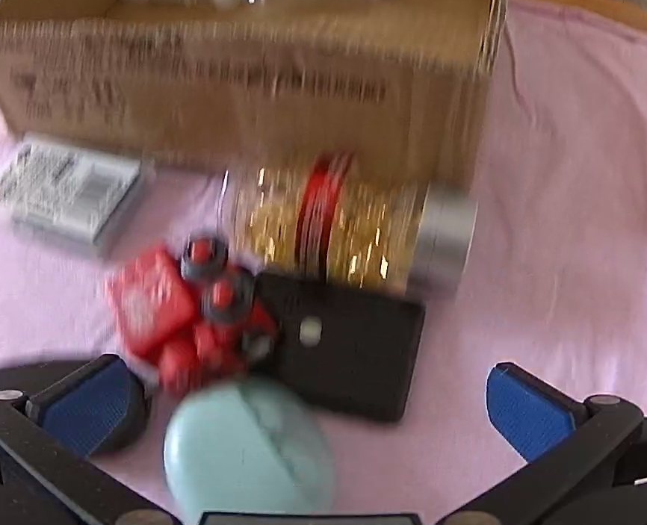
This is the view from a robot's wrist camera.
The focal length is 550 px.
checking depth order, the open cardboard box at (247, 81) or the teal round case at (247, 451) nearer the camera?
The teal round case.
whether the black flat case at (344, 350) is farther from the viewer than the flat labelled packet at (68, 190)
Nope.
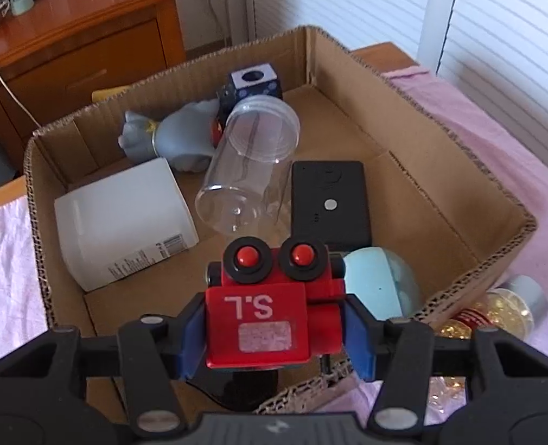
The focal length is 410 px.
checking depth order, the red toy train at (268, 314) or the dark cube at (255, 81) nearer the camera?
The red toy train.
whether the point at (282, 419) is farther from the viewer than the white container at (125, 222)
Nope.
